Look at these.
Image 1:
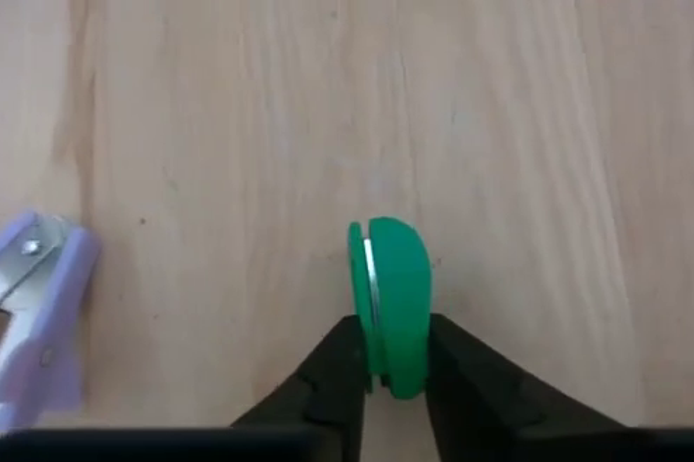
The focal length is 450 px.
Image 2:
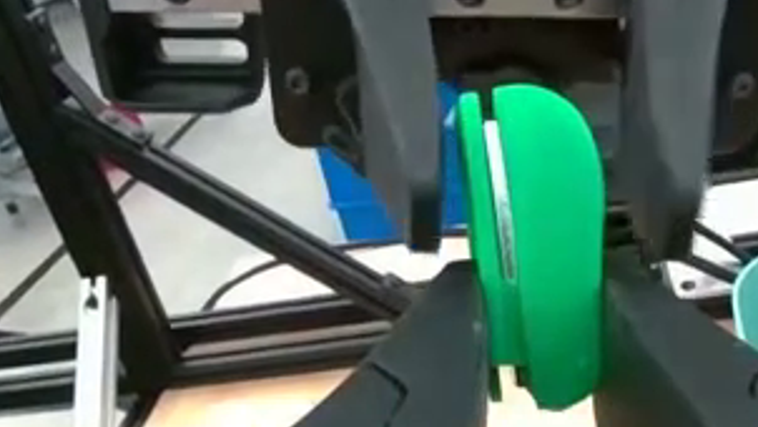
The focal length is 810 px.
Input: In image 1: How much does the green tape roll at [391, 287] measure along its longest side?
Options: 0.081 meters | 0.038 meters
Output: 0.038 meters
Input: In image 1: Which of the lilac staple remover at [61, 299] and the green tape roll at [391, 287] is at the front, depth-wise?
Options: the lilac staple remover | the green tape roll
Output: the green tape roll
